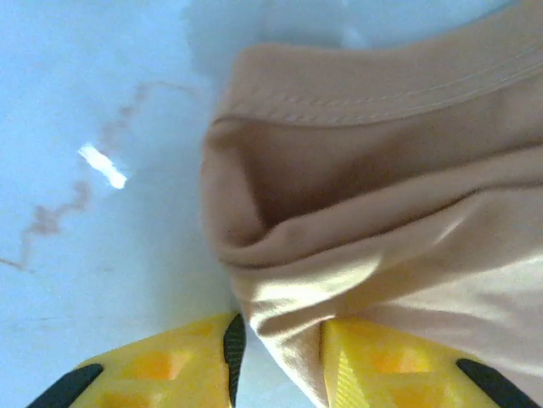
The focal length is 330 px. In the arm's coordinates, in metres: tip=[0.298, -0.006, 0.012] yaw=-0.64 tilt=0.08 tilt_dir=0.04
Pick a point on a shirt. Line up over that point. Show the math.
Shirt: at (356, 213)
Where the gripper would land: (277, 327)
Offset right in the image ≈ 0.019 m
Offset up in the image ≈ 0.035 m
Image right, in the arm's axes = (cos(yaw), sin(yaw)) = (cos(-0.64), sin(-0.64)) = (0.802, -0.597)
Image up, in the arm's axes = (-sin(yaw), cos(yaw)) = (0.597, 0.802)
Move = offset right × image right + offset up × image up = 0.019 × (0.802, -0.597) + 0.035 × (0.597, 0.802) = (0.036, 0.017) m
Target = tip + move = (0.298, -0.006) + (0.036, 0.017) = (0.334, 0.011) m
Length of the move = √(0.036² + 0.017²) = 0.040 m
Lined up before moving (within 0.02 m)? 0.040 ≥ 0.02, so no
